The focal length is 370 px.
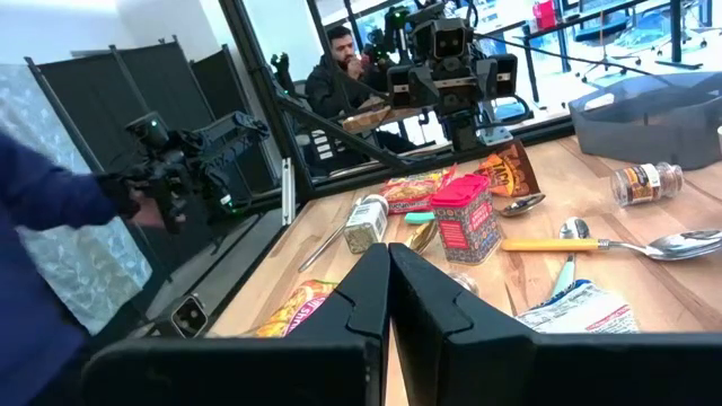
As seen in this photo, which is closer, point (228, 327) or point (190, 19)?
point (228, 327)

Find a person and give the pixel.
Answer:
[340,68]

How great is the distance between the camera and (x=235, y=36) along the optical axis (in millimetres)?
707

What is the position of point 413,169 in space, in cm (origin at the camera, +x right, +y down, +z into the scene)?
(11.0, -6.5, 75.7)

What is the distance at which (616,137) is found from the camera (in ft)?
1.640

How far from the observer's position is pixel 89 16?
2694mm

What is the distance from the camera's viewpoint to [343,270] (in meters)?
0.497

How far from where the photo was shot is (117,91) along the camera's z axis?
2.205 meters

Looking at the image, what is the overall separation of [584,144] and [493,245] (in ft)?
0.911

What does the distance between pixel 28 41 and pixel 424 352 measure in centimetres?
321.6

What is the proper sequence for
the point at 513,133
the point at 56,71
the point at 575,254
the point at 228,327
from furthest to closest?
the point at 56,71 > the point at 513,133 > the point at 228,327 > the point at 575,254

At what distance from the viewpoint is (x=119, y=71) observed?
224.7 cm

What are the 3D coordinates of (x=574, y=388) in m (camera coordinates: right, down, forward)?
(0.021, 0.018, 0.035)

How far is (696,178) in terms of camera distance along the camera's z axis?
1.374 feet

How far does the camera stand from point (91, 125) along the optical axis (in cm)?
200.4

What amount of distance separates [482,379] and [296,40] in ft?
9.615

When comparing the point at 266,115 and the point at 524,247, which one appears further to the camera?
the point at 266,115

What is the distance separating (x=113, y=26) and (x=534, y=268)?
3568 millimetres
